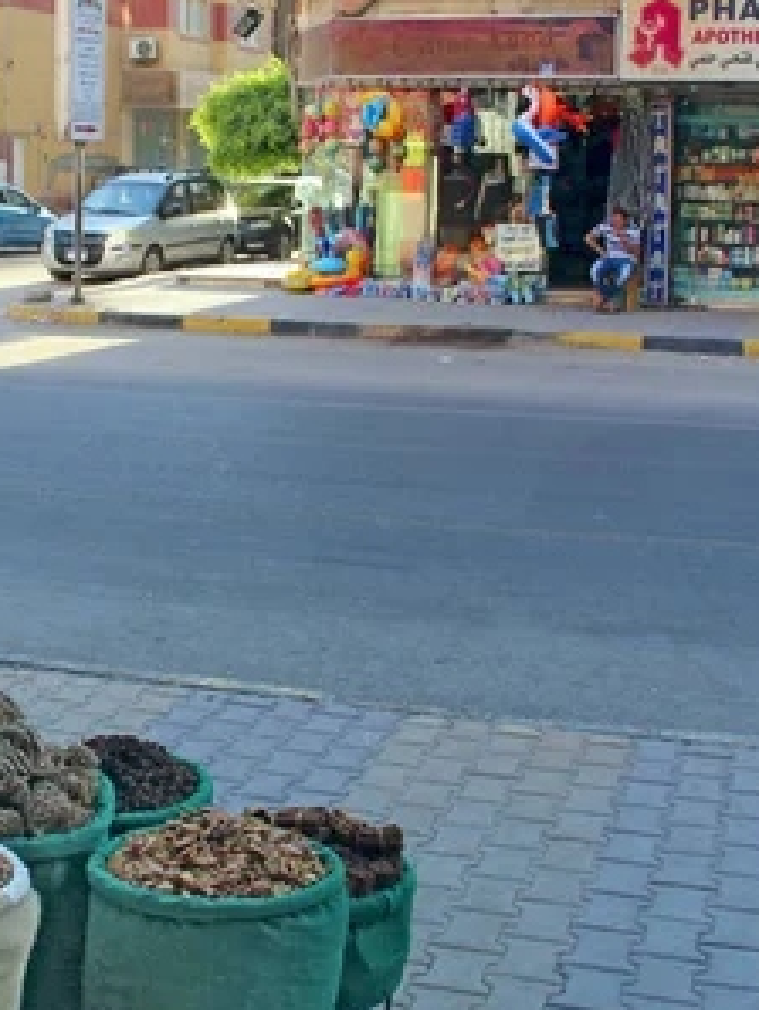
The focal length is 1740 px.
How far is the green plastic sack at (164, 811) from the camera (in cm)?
373.4
